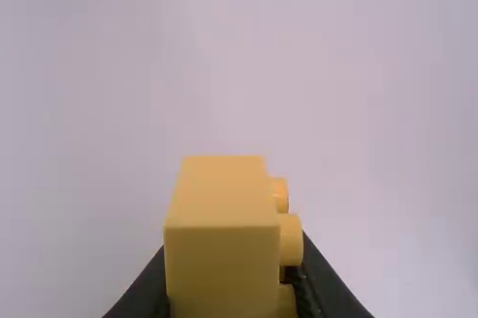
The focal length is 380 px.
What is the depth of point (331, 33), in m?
0.317
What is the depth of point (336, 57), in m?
0.307
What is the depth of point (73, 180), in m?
0.265
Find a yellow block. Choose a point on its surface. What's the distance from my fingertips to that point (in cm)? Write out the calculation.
Where the fingertips would meet: pixel (238, 250), depth ≈ 9.5 cm
Yellow block: pixel (224, 230), depth ≈ 6.7 cm
Ahead = object depth − fingertip depth = 6.7 − 9.5 = -2.8 cm
Right of the fingertips ≈ -0.3 cm
Down from the fingertips ≈ -1.4 cm
Straight-line distance = √(ahead² + right² + down²) = √((-2.8)² + (-0.3)² + (-1.4)²) = 3.1 cm
